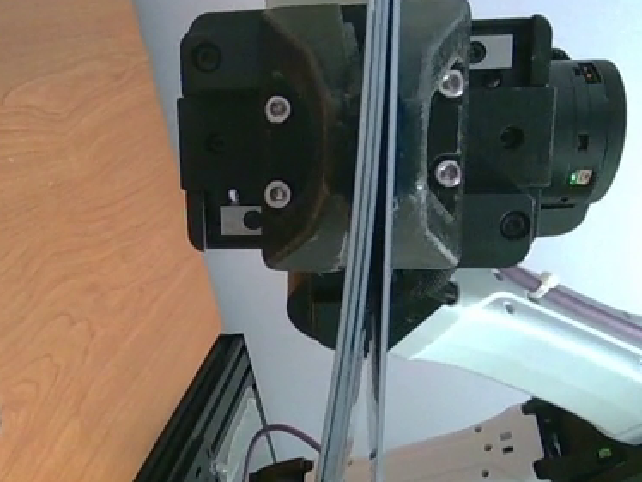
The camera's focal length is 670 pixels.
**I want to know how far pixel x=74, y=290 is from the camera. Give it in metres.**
0.501 m.

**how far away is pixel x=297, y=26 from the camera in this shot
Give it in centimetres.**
15.2 cm.

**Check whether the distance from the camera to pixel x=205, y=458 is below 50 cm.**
No.

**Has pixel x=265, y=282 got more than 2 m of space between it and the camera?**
No.

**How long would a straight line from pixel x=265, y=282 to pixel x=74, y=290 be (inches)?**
14.6 in.

